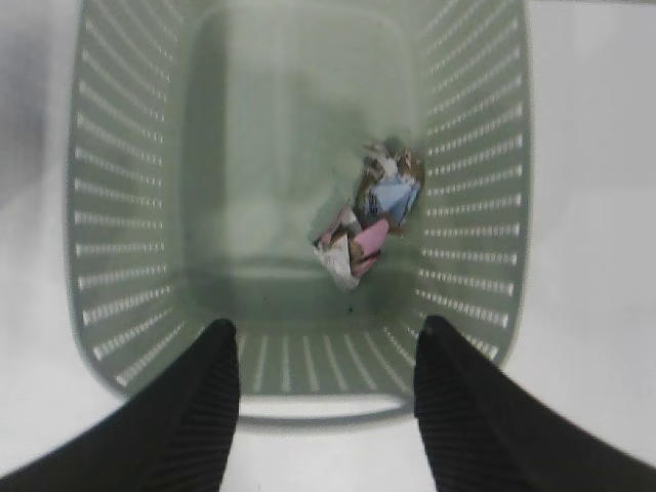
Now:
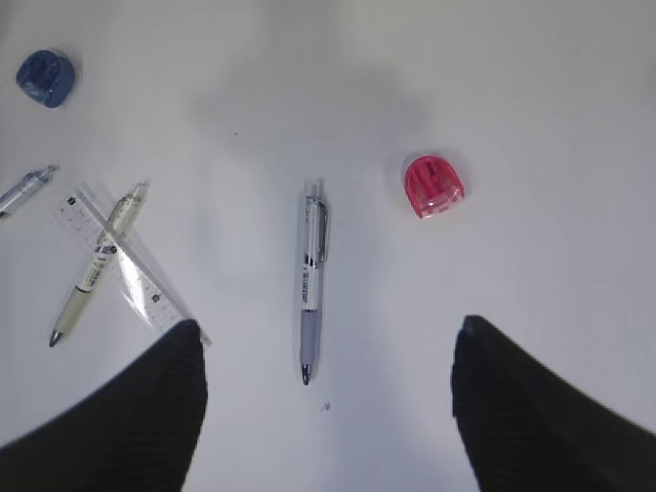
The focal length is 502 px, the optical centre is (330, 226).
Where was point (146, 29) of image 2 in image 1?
out of view
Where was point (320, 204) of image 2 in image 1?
out of view
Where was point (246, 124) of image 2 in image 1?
out of view
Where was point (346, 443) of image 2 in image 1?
out of view
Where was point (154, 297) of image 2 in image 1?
out of view
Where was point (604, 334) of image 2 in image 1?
out of view
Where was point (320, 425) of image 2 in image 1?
out of view
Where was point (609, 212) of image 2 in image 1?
out of view
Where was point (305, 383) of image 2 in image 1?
out of view
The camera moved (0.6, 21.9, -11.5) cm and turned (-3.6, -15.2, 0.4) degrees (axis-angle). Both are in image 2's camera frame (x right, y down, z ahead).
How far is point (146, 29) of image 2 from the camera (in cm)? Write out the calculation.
Match in image 1: out of view, so can't triangulate
Depth by eye: about 40.2 cm
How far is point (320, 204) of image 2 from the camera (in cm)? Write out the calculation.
Match in image 1: out of view, so can't triangulate
Depth by eye: about 37.1 cm
